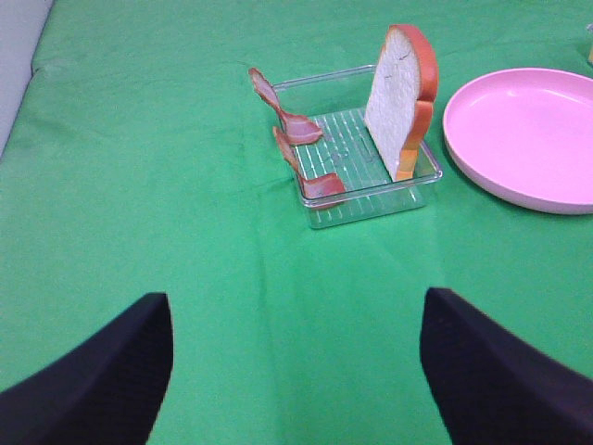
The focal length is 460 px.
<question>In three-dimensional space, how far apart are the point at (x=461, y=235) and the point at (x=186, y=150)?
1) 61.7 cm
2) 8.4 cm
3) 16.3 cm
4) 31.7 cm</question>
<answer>4</answer>
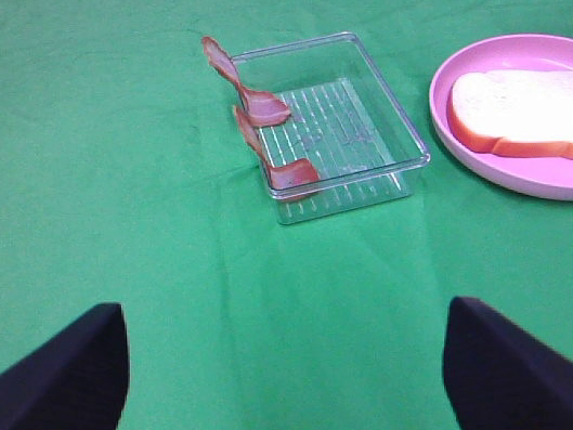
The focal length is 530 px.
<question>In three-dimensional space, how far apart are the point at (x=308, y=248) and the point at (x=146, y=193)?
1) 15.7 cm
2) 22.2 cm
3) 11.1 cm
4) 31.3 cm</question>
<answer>1</answer>
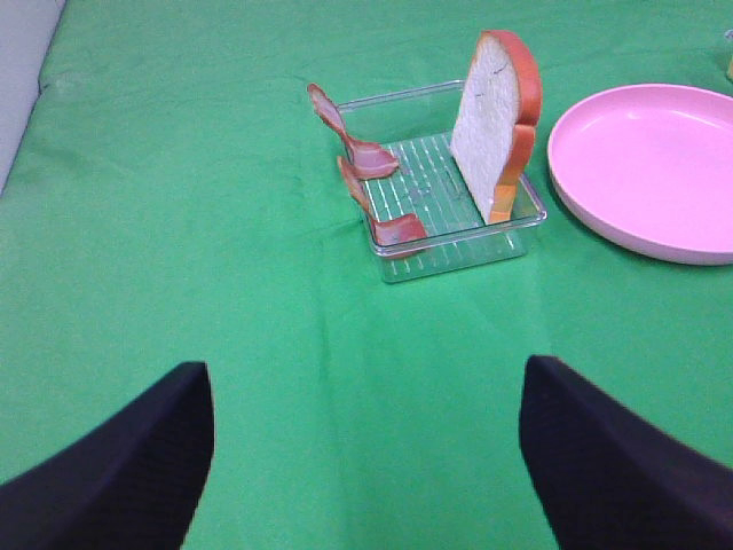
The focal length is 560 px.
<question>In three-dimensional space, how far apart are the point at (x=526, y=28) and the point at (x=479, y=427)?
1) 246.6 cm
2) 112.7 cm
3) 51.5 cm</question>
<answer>3</answer>
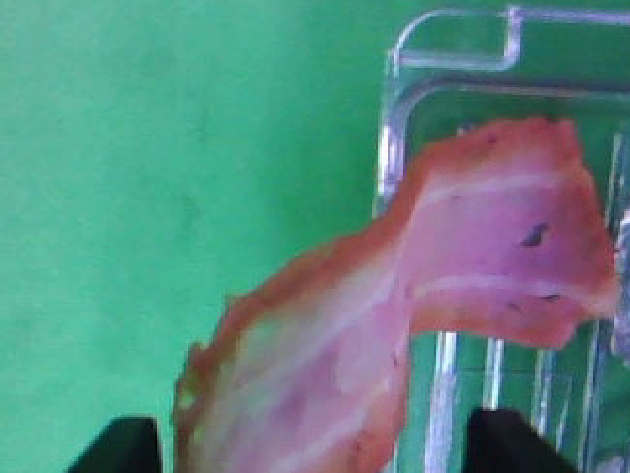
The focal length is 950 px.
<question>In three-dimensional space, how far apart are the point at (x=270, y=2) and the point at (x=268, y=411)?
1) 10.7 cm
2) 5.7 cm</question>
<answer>1</answer>
